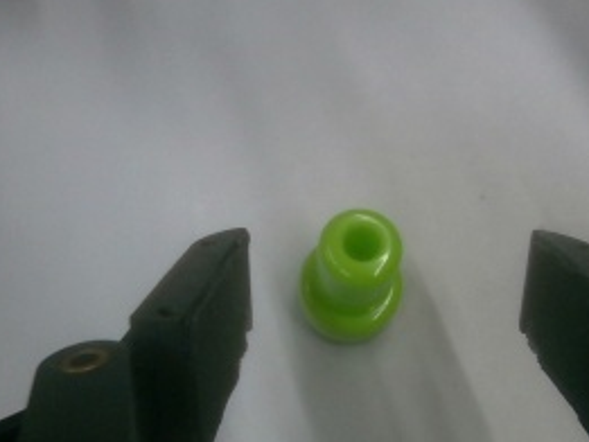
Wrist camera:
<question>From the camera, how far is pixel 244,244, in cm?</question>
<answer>9.5</answer>
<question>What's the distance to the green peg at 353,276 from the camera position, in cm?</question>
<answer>9.7</answer>
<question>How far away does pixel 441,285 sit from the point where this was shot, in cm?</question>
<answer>13.5</answer>
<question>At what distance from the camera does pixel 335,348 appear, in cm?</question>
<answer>12.8</answer>
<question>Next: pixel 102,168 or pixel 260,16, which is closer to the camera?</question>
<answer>pixel 102,168</answer>
